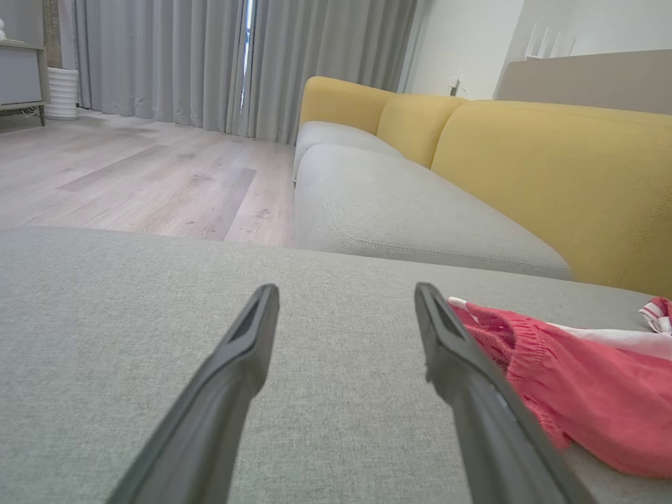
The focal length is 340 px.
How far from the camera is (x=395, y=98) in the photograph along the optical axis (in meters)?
2.497

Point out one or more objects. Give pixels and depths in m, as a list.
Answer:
- yellow backrest (596, 176): 0.759 m
- shorts (632, 407): 0.201 m

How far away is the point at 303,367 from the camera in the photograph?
23.6 cm

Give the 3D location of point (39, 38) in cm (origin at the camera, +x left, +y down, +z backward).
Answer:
(211.5, -152.6, -243.1)

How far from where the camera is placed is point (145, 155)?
2.129 m

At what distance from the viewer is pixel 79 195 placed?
1.394 meters

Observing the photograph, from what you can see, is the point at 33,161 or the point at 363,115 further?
the point at 363,115

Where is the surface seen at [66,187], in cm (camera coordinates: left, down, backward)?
(112.0, -26.7, -143.2)

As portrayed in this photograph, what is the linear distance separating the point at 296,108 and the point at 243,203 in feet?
7.060

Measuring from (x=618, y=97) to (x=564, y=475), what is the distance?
144.4 cm

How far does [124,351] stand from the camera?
0.223 meters

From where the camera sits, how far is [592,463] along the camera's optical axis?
0.204m

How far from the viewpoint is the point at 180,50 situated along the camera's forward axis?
316.7 cm

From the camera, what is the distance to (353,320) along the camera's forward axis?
294 millimetres

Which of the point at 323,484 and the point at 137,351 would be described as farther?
the point at 137,351

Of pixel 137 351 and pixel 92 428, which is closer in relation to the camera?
pixel 92 428

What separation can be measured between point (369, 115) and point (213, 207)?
5.418ft

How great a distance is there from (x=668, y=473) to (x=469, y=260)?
1.571ft
